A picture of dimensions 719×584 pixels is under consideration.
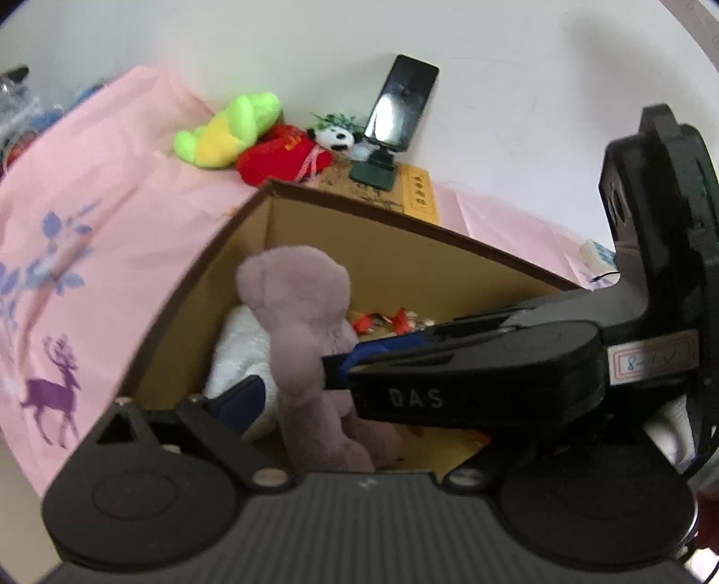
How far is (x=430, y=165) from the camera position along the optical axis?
0.59 meters

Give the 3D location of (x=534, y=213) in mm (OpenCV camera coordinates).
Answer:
(350, -181, 636)

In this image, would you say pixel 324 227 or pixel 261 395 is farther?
pixel 324 227

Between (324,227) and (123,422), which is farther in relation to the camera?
(324,227)

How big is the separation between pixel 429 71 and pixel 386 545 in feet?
1.92

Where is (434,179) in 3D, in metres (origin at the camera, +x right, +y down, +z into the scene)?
(0.122, -0.229, 0.606)

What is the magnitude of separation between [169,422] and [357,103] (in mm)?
572

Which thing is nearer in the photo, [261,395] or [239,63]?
[261,395]

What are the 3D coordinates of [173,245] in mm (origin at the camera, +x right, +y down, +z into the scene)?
(-213, -57, 312)

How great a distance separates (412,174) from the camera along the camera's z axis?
1.876 ft

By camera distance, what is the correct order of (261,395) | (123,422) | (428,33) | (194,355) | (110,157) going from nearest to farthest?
(123,422) < (261,395) < (194,355) < (110,157) < (428,33)

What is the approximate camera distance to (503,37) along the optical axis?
1.312ft

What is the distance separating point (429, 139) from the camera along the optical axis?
0.55 m

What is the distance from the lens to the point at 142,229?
31.1 cm

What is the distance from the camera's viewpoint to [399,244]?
0.849 feet

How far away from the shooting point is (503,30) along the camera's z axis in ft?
1.28

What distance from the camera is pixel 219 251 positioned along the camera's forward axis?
18.4 centimetres

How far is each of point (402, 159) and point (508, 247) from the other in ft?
0.84

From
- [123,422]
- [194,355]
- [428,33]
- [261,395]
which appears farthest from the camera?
[428,33]

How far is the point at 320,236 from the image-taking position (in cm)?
25.6

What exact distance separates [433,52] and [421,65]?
0.04 metres

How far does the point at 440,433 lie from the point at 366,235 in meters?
0.17

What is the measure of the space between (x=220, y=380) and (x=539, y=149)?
2.100ft
